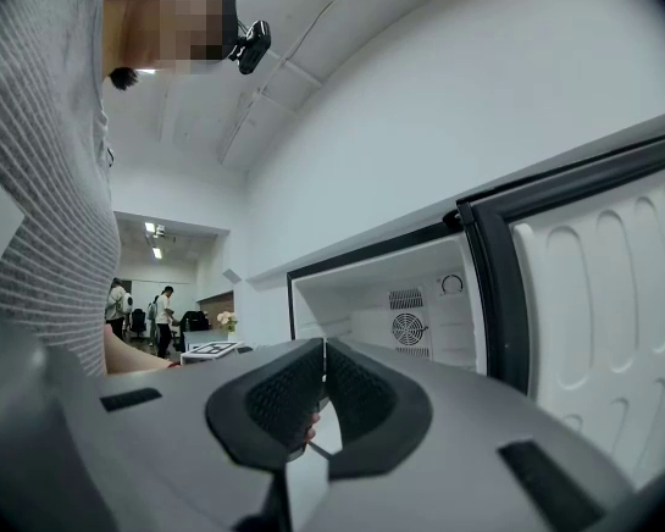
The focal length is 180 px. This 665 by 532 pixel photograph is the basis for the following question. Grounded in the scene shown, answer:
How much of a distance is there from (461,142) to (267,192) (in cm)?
182.8

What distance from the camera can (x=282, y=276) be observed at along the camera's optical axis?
1.77 m

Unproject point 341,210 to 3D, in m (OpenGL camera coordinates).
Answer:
(0.054, 0.340, -1.101)

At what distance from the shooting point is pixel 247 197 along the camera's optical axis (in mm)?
2404

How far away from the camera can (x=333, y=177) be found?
116.0cm

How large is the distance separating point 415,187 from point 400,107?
520 mm

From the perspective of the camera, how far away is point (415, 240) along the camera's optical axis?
0.808ft

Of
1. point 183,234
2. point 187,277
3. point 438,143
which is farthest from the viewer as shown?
point 187,277

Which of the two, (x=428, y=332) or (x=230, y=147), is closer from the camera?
(x=428, y=332)

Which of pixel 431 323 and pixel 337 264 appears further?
pixel 431 323

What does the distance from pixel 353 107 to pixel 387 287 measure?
1.30m

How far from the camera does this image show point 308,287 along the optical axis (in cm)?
47.3

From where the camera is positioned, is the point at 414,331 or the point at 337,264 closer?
the point at 337,264

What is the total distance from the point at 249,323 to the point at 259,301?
0.30 metres

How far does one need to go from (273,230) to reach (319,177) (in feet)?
2.31

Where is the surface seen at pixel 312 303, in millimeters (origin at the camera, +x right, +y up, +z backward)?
(-51, -99, -486)

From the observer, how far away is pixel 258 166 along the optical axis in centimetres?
221.1

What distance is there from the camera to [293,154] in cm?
156.4

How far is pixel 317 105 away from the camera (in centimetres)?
135.2

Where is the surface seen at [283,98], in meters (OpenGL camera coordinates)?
(-0.486, 1.723, -1.435)

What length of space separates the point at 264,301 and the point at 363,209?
159.4cm

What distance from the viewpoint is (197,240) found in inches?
163.36

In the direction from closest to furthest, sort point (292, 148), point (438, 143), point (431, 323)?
point (431, 323), point (438, 143), point (292, 148)
